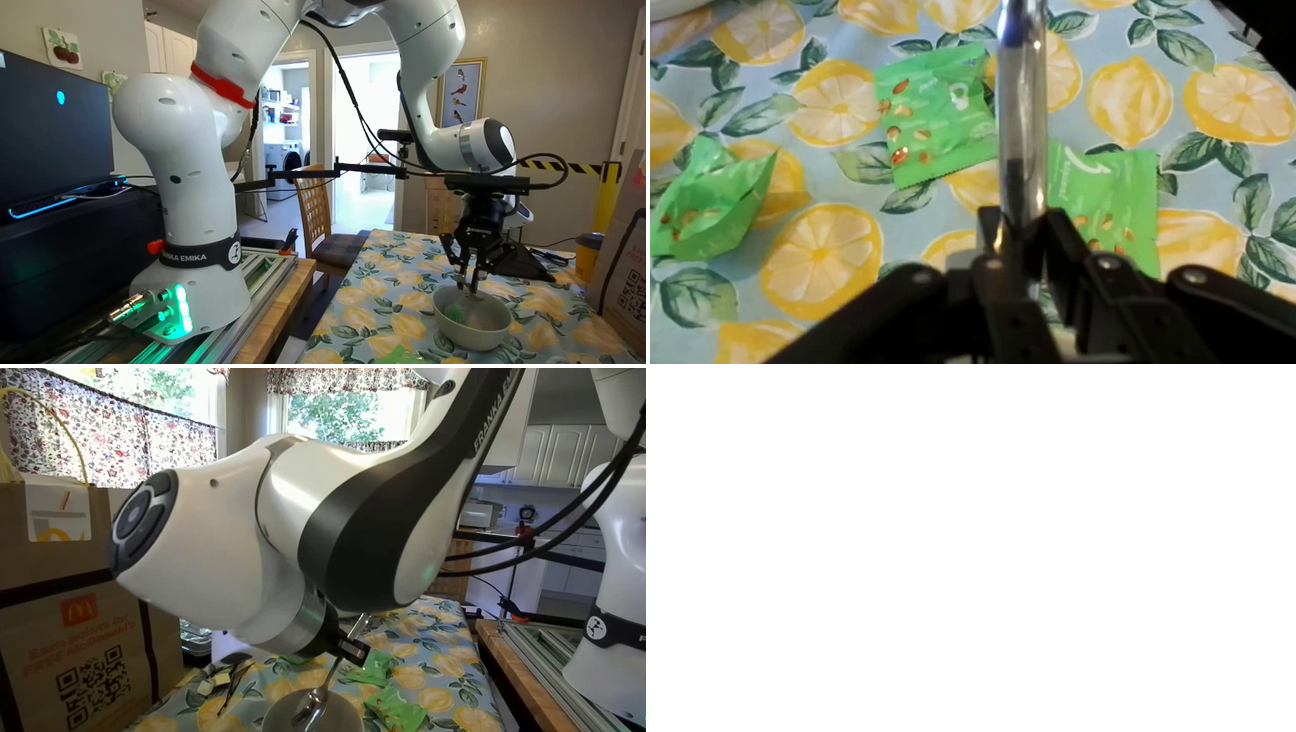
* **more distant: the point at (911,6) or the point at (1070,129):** the point at (911,6)
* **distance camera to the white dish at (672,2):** 375 mm
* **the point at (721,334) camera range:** 294 mm
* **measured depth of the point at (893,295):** 111 mm
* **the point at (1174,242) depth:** 333 mm
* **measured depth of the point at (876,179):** 353 mm
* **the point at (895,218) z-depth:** 339 mm
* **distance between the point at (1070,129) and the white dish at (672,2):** 315 mm
